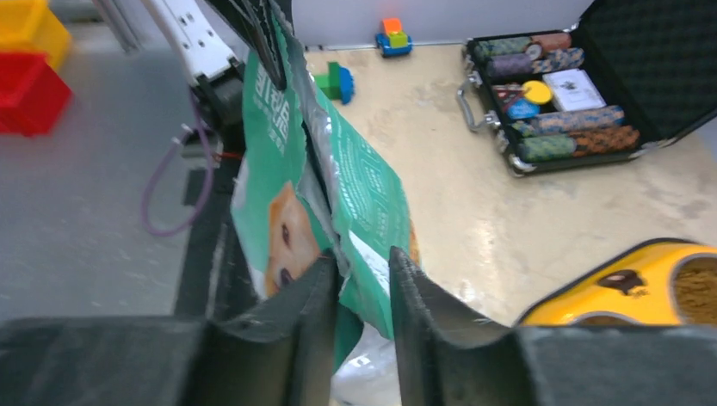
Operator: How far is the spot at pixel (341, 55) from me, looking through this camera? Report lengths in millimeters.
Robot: Approximately 734 millimeters.
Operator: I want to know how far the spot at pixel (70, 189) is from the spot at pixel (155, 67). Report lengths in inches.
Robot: It comes to 11.1 inches.
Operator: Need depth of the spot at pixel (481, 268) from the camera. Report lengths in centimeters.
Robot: About 49.8 centimeters from the camera.
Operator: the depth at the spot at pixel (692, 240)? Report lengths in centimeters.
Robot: Somewhere near 50.8 centimeters.
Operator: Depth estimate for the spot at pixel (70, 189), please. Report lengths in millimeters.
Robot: 578 millimeters, roughly.
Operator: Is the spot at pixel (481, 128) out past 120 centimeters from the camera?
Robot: No.
